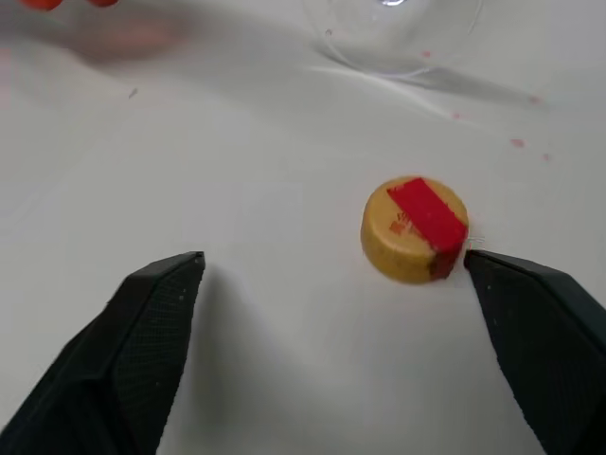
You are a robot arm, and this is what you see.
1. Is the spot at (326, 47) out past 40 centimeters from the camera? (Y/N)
N
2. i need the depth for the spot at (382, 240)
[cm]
Around 9.9 centimeters.
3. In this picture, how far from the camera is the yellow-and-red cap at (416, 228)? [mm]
The yellow-and-red cap at (416, 228) sits about 100 millimeters away.
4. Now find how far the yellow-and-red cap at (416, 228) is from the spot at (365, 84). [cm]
They're about 8.3 centimeters apart.
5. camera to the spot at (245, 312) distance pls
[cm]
The depth is 10.5 centimeters.
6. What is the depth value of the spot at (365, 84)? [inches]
I'd say 6.2 inches.
